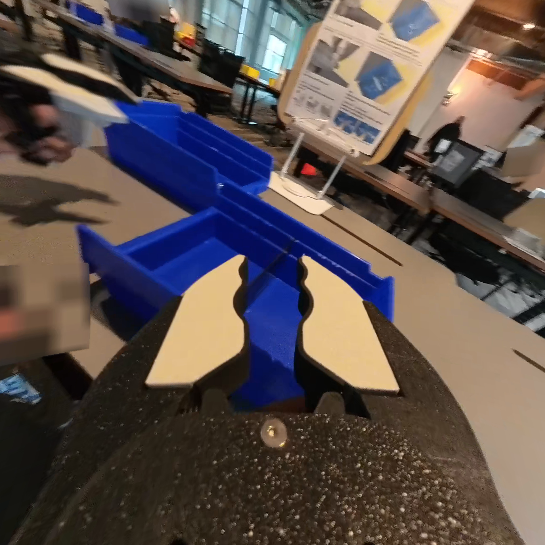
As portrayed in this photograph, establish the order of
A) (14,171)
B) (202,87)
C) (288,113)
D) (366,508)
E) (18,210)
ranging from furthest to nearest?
(202,87) → (288,113) → (14,171) → (18,210) → (366,508)

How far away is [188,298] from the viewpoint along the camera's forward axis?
0.091m

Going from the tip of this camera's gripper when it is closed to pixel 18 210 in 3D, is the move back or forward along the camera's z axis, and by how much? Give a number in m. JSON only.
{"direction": "forward", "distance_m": 0.160}

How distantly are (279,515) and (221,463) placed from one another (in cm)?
1.3

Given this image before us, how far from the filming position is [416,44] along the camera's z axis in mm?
517

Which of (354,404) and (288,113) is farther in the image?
(288,113)

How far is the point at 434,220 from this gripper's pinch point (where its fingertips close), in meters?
2.104

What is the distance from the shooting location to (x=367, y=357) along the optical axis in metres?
0.069

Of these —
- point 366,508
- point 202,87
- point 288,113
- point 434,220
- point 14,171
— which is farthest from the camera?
point 202,87

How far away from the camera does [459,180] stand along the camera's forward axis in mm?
1959

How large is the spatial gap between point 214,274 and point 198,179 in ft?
1.135

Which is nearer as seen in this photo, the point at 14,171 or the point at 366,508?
the point at 366,508

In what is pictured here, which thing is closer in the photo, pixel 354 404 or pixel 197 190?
pixel 354 404

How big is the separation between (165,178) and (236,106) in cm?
566.1

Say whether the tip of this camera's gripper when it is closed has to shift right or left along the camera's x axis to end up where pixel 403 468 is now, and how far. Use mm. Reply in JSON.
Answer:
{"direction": "right", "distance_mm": 26}

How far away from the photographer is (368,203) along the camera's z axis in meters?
3.698

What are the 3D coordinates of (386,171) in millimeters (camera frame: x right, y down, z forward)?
(1030, -908, 2062)

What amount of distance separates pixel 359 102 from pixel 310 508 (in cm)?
74.5

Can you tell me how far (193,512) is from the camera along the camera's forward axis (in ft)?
0.126

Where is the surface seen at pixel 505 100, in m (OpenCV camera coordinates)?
(4.939, -3.646, 4.843)

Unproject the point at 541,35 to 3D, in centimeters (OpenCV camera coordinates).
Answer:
(475.0, -418.8, 403.8)

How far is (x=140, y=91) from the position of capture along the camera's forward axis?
9.344 ft

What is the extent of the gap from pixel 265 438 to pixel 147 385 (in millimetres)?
34

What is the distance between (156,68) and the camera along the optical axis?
2.282 metres

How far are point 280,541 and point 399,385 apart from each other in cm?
4.4

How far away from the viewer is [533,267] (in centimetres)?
151.2

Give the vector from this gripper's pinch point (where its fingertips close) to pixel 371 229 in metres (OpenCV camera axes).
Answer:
(0.302, -0.120, 0.553)
